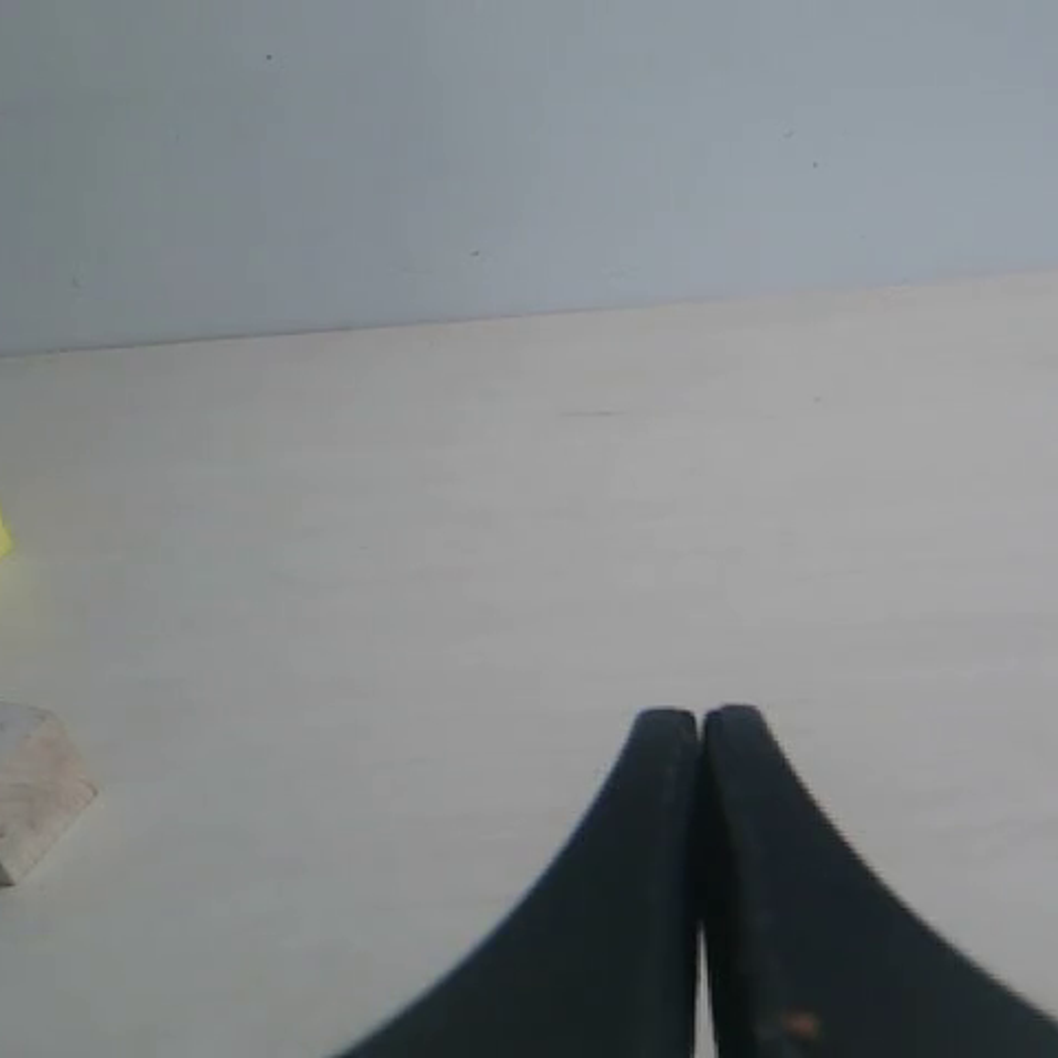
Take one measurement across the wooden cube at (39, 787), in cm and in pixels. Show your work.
Real size ≈ 4.9 cm
Edge pixels: (39, 708), (39, 862)
Size in pixels = 862 - 708 = 154 px
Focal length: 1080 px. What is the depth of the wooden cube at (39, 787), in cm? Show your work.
Depth = focal length · real size / size in pixels = 1080 · 4.9 / 154 = 34.4 cm
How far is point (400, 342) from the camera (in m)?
0.671
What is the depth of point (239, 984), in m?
0.309
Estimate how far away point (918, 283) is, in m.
0.688
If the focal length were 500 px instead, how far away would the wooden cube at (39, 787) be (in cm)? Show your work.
Depth = focal length · real size / size in pixels = 500 · 4.9 / 154 = 15.9 cm
